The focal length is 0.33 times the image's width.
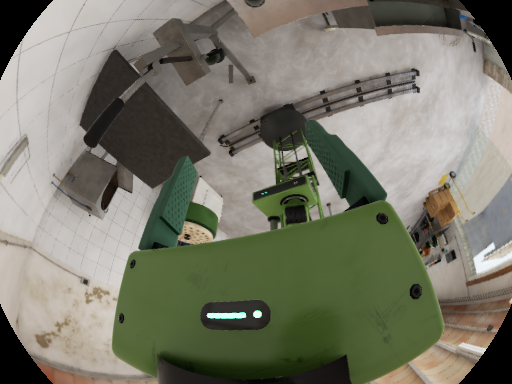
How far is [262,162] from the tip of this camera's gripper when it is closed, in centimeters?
213.2

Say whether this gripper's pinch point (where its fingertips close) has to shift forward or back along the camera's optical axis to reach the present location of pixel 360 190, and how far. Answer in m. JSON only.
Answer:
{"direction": "back", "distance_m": 0.072}

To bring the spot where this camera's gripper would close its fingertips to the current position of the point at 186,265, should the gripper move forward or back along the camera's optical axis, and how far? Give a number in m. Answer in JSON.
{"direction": "back", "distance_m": 0.093}

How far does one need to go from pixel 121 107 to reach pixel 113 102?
0.02 metres

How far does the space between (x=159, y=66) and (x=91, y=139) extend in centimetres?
33.4

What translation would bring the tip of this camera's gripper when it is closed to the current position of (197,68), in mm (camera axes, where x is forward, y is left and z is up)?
(384, 229, 462)

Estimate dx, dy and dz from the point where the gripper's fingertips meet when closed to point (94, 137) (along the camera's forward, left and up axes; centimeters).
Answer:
(4.3, 27.1, 5.6)

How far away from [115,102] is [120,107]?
0.056 ft

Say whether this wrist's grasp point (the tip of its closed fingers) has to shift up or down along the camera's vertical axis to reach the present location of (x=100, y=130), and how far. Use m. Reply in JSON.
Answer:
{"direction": "up", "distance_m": 0.072}

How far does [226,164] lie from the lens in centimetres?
228.6

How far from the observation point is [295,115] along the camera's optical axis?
55.56 inches

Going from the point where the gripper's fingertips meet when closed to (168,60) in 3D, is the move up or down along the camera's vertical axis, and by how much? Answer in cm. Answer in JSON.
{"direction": "up", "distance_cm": 38.8}

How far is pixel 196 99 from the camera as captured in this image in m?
1.53

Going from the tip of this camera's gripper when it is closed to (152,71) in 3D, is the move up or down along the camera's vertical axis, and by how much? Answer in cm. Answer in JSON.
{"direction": "up", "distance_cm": 30.3}

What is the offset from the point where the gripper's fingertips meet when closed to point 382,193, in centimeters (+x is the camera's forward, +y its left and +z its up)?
(-8.1, -6.4, -3.9)

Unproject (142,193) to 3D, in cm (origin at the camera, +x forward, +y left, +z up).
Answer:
(224.7, 179.6, -2.4)

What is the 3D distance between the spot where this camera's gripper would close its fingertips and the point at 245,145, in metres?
1.92

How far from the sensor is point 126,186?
147.6 centimetres

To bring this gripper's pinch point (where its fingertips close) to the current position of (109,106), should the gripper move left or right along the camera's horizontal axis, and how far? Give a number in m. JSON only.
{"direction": "left", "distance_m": 0.284}

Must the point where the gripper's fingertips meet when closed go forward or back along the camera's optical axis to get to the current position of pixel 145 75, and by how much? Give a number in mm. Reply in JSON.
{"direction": "forward", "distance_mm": 162}
